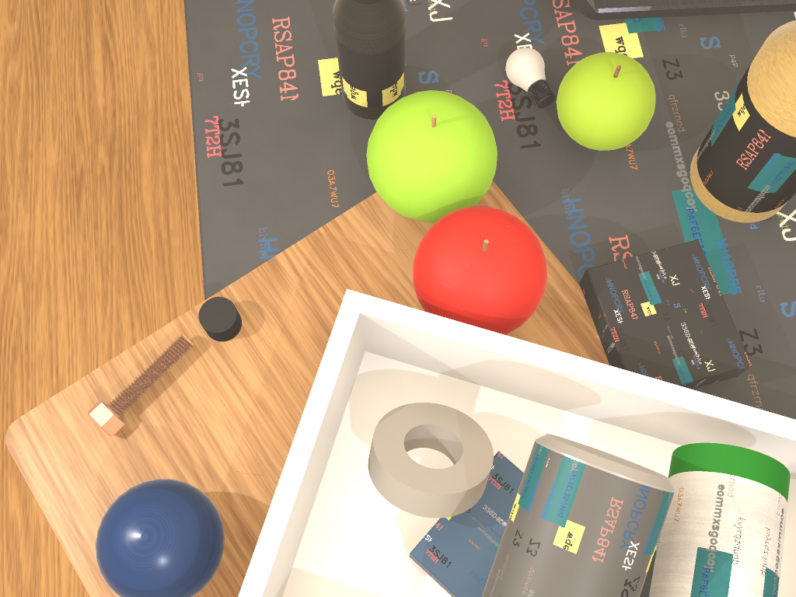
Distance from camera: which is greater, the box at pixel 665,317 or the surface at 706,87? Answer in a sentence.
In this photo, of the box at pixel 665,317 and the surface at 706,87, the more distant one is the surface at 706,87.
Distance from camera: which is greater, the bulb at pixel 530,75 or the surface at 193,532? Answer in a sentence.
In this photo, of the bulb at pixel 530,75 and the surface at 193,532, the more distant one is the bulb at pixel 530,75.
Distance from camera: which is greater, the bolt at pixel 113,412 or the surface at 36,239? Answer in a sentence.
In this photo, of the bolt at pixel 113,412 and the surface at 36,239, the more distant one is the surface at 36,239.
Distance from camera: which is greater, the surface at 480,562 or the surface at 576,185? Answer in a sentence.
In this photo, of the surface at 480,562 and the surface at 576,185, the more distant one is the surface at 576,185.
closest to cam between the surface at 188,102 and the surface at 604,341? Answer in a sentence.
The surface at 188,102 and the surface at 604,341 differ in depth, and the closer of them is the surface at 604,341.
